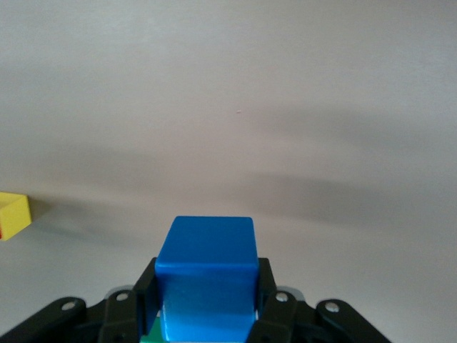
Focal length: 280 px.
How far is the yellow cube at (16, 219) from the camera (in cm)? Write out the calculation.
Physical size ≈ 5.7 cm
Edge pixels: (16, 194), (16, 234)
Size in the image = 234 − 194 = 40 px
Depth = focal length × physical size / size in the image = 280 × 5.7 / 40 = 39.9 cm
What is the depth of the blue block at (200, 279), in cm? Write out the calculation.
Physical size ≈ 4.7 cm
Edge pixels: (157, 279), (257, 279)
Size in the image = 257 − 157 = 100 px
Depth = focal length × physical size / size in the image = 280 × 4.7 / 100 = 13.2 cm
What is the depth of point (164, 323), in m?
0.137
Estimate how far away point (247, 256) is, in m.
0.137
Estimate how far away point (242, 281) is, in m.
0.130
